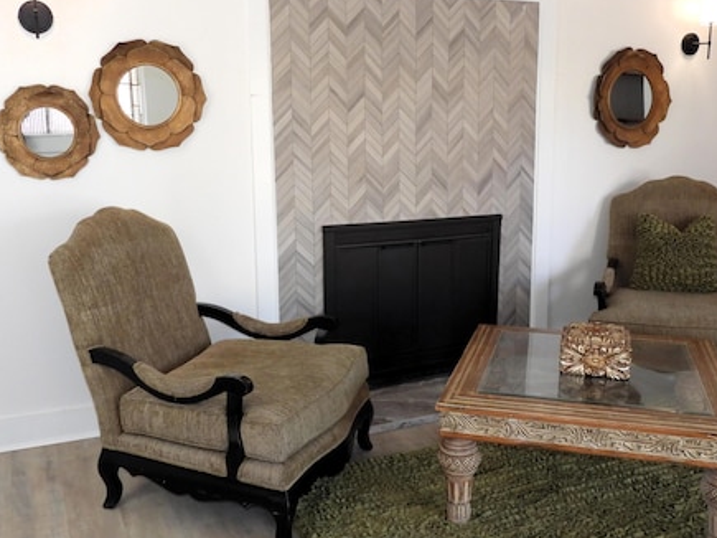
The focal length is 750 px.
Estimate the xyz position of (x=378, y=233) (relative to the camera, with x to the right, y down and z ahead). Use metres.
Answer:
(0.10, -0.18, 3.71)

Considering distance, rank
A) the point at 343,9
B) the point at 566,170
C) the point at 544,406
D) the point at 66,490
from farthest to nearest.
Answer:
the point at 566,170 → the point at 343,9 → the point at 66,490 → the point at 544,406

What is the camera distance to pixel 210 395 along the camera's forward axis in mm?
2413

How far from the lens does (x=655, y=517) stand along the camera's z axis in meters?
2.55

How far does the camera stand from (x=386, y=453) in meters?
3.12

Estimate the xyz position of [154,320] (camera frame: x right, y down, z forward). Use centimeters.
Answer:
(-78, 20, 288)

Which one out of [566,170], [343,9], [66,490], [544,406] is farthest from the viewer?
[566,170]

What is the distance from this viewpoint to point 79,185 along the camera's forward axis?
10.4 feet

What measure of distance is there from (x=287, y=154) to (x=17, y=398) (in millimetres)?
1578

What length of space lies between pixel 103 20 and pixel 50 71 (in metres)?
0.30

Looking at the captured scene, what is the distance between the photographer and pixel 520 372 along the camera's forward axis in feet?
8.76

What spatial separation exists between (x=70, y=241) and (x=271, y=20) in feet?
4.50

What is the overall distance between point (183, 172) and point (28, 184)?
625 millimetres

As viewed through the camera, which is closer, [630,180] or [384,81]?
[384,81]

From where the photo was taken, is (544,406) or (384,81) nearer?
(544,406)

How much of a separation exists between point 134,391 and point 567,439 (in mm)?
1479

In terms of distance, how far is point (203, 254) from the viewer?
343cm

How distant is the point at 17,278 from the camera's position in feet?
10.3

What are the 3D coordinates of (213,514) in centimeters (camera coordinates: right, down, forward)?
(-52, 87, 271)

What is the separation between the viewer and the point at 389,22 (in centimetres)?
357

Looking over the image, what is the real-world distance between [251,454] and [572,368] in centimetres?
115

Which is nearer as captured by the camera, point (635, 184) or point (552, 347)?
point (552, 347)

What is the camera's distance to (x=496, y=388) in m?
2.51
